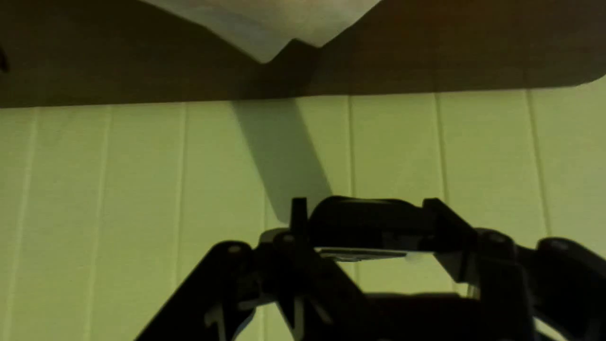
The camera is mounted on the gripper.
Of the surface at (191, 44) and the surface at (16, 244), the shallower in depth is the surface at (191, 44).
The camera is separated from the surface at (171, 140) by 344 mm.
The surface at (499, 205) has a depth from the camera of 298 mm.
